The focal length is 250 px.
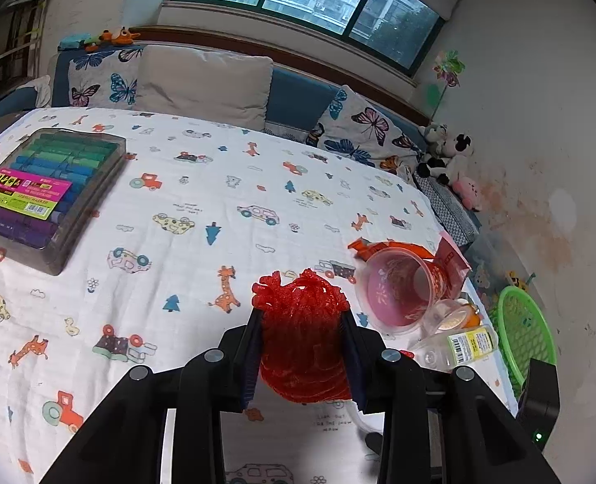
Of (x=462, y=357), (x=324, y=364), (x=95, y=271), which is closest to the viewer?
(x=324, y=364)

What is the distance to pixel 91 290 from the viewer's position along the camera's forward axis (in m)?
0.17

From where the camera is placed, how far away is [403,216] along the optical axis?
47.0 cm

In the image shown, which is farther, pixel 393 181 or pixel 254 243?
pixel 393 181

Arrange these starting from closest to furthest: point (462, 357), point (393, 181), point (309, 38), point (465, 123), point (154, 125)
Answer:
1. point (462, 357)
2. point (154, 125)
3. point (393, 181)
4. point (465, 123)
5. point (309, 38)

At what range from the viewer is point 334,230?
1.149 ft

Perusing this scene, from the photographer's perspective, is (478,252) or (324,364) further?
(478,252)

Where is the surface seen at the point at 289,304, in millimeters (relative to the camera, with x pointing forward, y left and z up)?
(109, 4, -27)

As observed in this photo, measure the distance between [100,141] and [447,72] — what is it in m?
1.64

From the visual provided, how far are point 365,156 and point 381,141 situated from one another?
0.13m

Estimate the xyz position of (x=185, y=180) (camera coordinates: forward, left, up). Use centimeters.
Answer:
(30.7, 14.8, 8.2)

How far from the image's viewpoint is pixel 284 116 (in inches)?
42.71

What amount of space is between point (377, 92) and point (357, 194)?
126.4cm

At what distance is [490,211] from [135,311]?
1451 mm

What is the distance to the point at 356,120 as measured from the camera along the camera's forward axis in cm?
106.2

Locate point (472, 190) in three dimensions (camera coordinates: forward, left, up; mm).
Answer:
(1075, -903, 273)

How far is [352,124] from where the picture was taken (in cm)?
106.7

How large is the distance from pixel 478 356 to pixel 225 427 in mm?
271

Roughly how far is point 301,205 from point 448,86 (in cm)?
153.1

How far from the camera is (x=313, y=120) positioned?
1112 millimetres

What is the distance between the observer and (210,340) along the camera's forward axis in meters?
0.19

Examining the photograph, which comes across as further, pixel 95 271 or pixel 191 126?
pixel 191 126

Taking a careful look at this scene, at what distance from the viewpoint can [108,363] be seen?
0.14m
